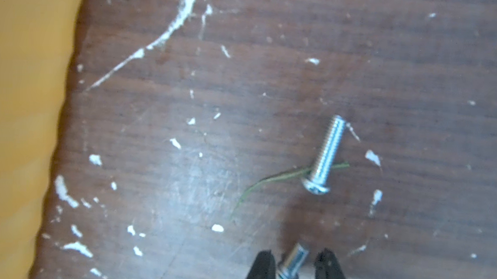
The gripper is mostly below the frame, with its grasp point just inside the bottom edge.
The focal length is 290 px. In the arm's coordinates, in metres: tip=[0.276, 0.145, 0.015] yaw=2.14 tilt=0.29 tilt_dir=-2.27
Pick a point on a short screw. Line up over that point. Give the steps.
Short screw: pixel (290, 265)
Going straight down, the gripper lands at: (293, 256)
Error right in the picture ~ -0.001 m
Error up in the picture ~ -0.003 m
Picture right, in the arm's axes = (cos(yaw), sin(yaw)) = (cos(2.14), sin(2.14)) = (-0.539, 0.842)
Picture up, in the arm's axes = (-sin(yaw), cos(yaw)) = (-0.842, -0.539)
Move = error right * picture right + error up * picture up = -0.001 * (-0.539, 0.842) + (-0.003) * (-0.842, -0.539) = (0.003, 0.001) m
Target = tip + move = (0.276, 0.145) + (0.003, 0.001) = (0.279, 0.146) m
Length of the move = sqrt(0.003**2 + 0.001**2) = 0.003 m
Lined up before the move (within 0.02 m)? 0.003 < 0.02, so yes
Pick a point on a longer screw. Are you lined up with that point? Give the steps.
Longer screw: pixel (325, 158)
Going straight down, the gripper lands at: (293, 256)
Error right in the picture ~ 0.010 m
Error up in the picture ~ 0.036 m
Picture right, in the arm's axes = (cos(yaw), sin(yaw)) = (cos(2.14), sin(2.14)) = (-0.539, 0.842)
Picture up, in the arm's axes = (-sin(yaw), cos(yaw)) = (-0.842, -0.539)
Move = error right * picture right + error up * picture up = 0.010 * (-0.539, 0.842) + 0.036 * (-0.842, -0.539) = (-0.036, -0.011) m
Target = tip + move = (0.276, 0.145) + (-0.036, -0.011) = (0.240, 0.134) m
Length of the move = sqrt((-0.036)**2 + (-0.011)**2) = 0.038 m
Lined up (within 0.02 m)? 0.038 >= 0.02, so no
